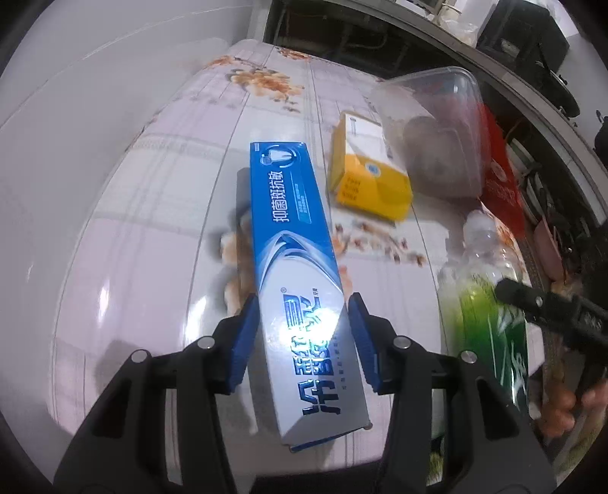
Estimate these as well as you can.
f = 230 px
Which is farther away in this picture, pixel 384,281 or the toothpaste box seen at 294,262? Pixel 384,281.
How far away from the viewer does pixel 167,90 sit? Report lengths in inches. 9.0 in.
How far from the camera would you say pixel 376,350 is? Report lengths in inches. 2.9 in.
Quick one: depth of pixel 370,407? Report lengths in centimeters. 12.2 cm.
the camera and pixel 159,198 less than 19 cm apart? Yes.
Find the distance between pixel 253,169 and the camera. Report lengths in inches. 6.0 in.
